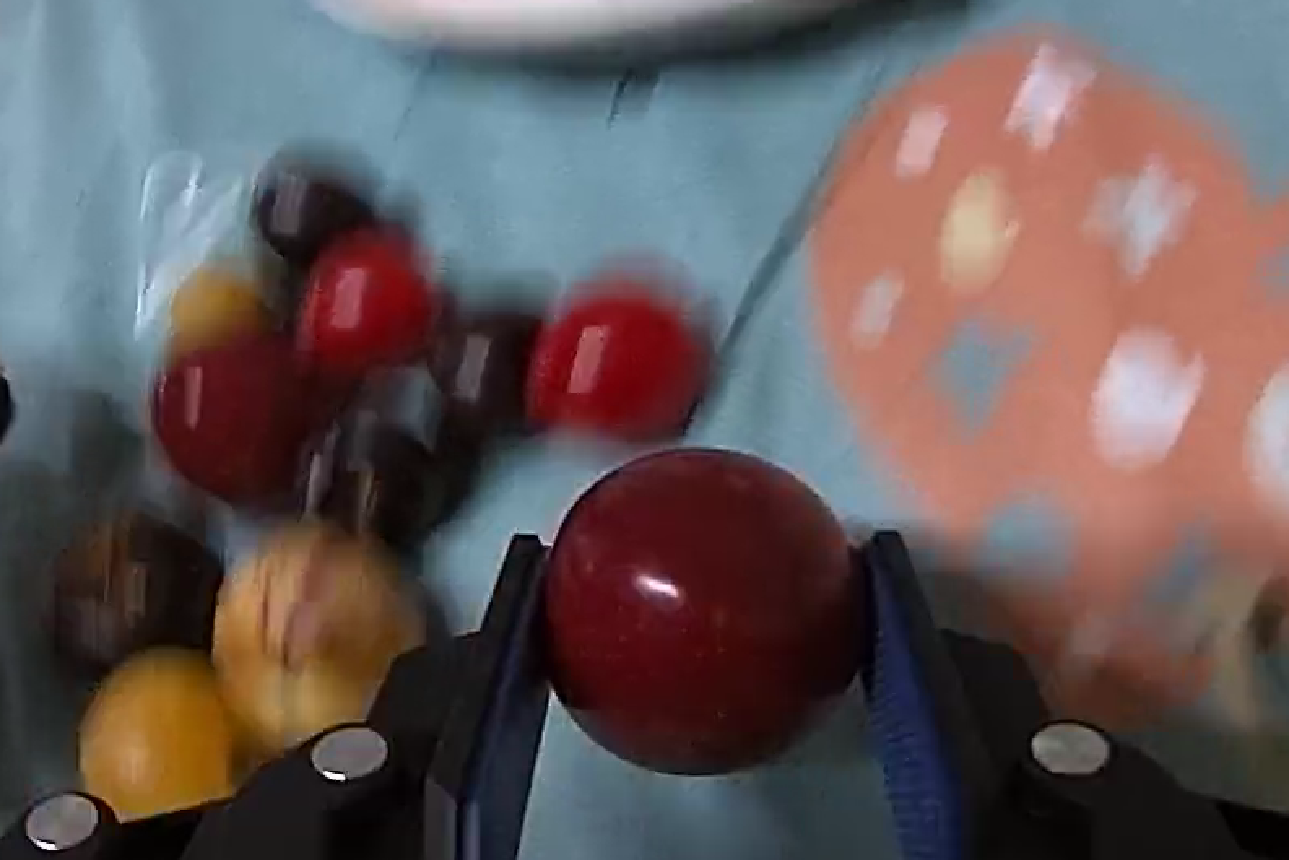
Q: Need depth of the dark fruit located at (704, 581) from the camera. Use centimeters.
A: about 9.9 cm
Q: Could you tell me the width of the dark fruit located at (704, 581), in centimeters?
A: about 3.5 cm
